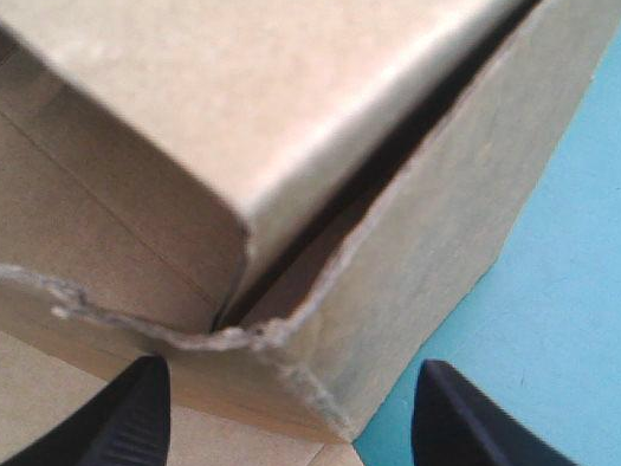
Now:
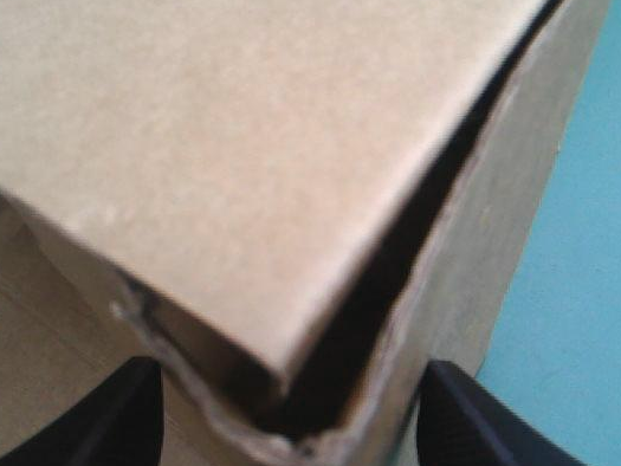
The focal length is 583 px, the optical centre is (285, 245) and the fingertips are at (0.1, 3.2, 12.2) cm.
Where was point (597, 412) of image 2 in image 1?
[596, 320]
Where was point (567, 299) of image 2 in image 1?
[586, 214]
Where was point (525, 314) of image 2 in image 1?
[542, 223]
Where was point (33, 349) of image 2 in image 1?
[72, 207]
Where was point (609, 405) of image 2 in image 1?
[607, 314]
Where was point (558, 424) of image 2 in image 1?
[554, 326]
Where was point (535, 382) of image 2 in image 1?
[540, 286]
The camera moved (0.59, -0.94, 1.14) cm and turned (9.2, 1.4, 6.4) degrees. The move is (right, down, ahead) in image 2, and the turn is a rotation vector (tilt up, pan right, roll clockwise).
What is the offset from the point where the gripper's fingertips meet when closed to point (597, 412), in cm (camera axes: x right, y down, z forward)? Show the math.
Same point in image 1: (596, 320)
Lens distortion: small
Corrected for the turn = (596, 320) rotated by (-9.2, -1.4, -6.4) degrees = (598, 381)
Parallax in y = 381 − 412 = -31 px
Pixels from centre = 381 − 245 = 136 px
Depth = (focal length × move down − pixels from centre × move ahead) ÷ parallax = (583 × (-0.94) − 136 × 1.14) ÷ (-31) = (-548.02 − 155.04) ÷ (-31) = -703.06 ÷ (-31) = 22.7 cm
Right of the camera ≈ 12.0 cm
Down from the camera ≈ 6.4 cm
Offset = (right, down, depth) − fingertips = (12.0, 6.4, 22.7) − (0.1, 3.2, 12.2) = (11.9, 3.2, 10.5) cm
Between the fingers? no
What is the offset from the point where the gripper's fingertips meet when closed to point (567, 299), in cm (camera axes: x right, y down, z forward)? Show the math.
Same point in image 1: (586, 214)
Lens distortion: small
Corrected for the turn = (586, 214) rotated by (-9.2, -1.4, -6.4) degrees = (568, 275)
Parallax in y = 275 − 299 = -24 px
Pixels from centre = 275 − 245 = 30 px
Depth = (focal length × move down − pixels from centre × move ahead) ÷ parallax = (583 × (-0.94) − 30 × 1.14) ÷ (-24) = (-548.02 − 34.2) ÷ (-24) = -582.22 ÷ (-24) = 24.3 cm
Right of the camera = (x − centre x) × depth ÷ focal length = (567 − 285) × 24.3 ÷ 583 = 11.8 cm
Down from the camera = (y − centre y) × depth ÷ focal length = (299 − 245) × 24.3 ÷ 583 = 2.3 cm
Offset = (right, down, depth) − fingertips = (11.8, 2.3, 24.3) − (0.1, 3.2, 12.2) = (11.7, -0.9, 12.1) cm
Between the fingers? no
